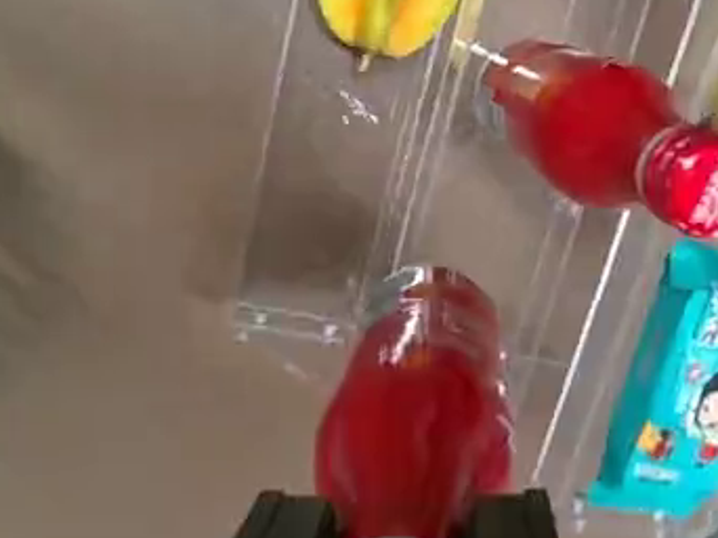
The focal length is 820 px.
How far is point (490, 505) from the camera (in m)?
0.135
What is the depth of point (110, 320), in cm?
46.0
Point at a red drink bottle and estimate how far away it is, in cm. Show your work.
Location: (590, 118)
Endpoints: (600, 204), (640, 69)
Apparent span = sqrt((640 - 600)^2 + (204 - 69)^2) = 141 px
Actual span: about 4.6 cm
Depth = focal length * actual span / apparent span = 820 * 4.6 / 141 = 26.8 cm
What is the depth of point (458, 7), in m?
0.438
